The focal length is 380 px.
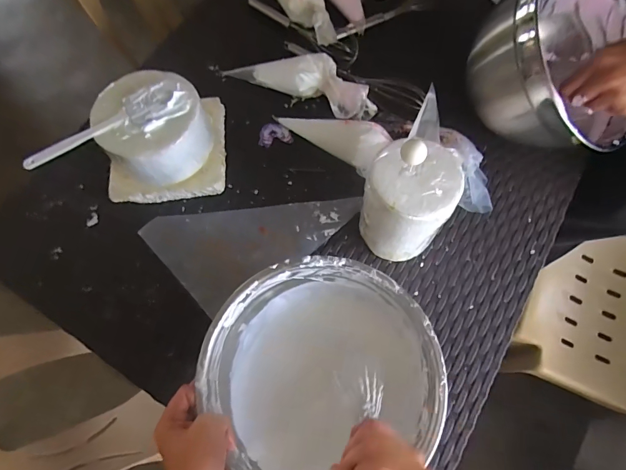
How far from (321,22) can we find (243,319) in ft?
1.559

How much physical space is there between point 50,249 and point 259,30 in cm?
51.3

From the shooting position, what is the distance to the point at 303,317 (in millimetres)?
469

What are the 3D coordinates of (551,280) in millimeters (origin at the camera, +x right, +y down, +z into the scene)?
(504, 97, 807)

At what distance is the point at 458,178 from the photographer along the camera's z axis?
1.338 ft

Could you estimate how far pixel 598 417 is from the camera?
1.001 metres

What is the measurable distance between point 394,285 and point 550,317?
1.873ft

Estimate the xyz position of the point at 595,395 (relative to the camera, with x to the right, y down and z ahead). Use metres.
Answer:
(0.547, 0.310, 0.739)

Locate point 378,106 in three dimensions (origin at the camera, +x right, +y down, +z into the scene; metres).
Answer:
(0.104, -0.204, 0.607)

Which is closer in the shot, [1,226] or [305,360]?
[305,360]

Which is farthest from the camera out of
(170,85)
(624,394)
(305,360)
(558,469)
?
(558,469)

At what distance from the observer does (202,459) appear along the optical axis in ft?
1.063

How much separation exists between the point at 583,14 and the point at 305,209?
18.80 inches

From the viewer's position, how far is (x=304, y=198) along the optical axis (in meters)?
0.571

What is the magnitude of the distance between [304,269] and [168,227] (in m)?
0.238

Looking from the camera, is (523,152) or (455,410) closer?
(455,410)

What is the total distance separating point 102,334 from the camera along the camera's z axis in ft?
1.610

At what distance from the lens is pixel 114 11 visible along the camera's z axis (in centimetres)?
83.5

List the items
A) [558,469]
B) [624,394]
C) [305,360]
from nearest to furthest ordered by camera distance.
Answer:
[305,360]
[624,394]
[558,469]

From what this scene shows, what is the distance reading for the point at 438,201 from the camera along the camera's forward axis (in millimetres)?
399

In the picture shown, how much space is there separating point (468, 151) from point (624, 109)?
179 mm

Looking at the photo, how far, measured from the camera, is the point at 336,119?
58.1 centimetres

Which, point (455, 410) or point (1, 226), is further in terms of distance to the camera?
point (1, 226)
